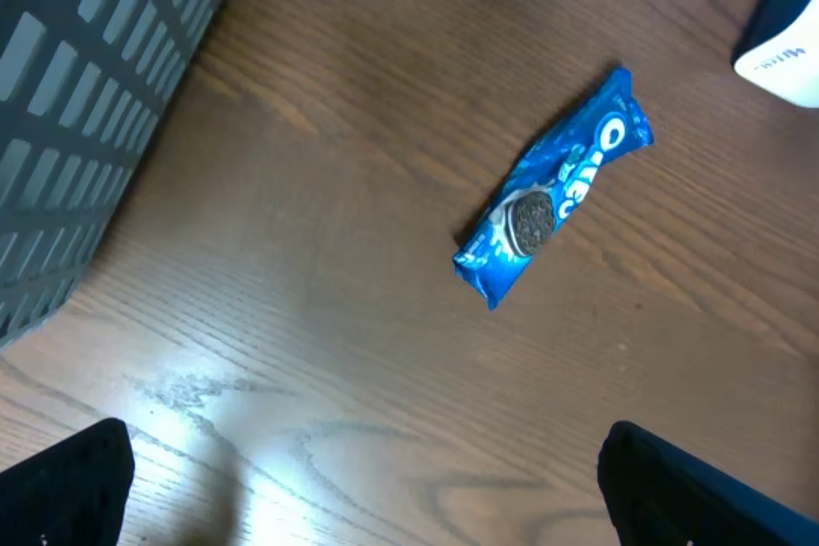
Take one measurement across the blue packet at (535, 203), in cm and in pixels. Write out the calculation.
True size ≈ 17.6 cm
Endpoints: (465, 278), (634, 100)
Apparent size = √((634 − 465)² + (278 − 100)²) = 245 px
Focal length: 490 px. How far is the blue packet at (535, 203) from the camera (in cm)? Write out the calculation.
Distance from the camera = focal length × true size ÷ apparent size = 490 × 17.6 ÷ 245 = 35.2 cm
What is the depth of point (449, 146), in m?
0.37
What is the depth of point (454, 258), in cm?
35.8
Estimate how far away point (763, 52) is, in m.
0.37
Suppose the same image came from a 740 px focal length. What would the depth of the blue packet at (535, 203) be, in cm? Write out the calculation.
Distance from the camera = focal length × true size ÷ apparent size = 740 × 17.6 ÷ 245 = 53.2 cm
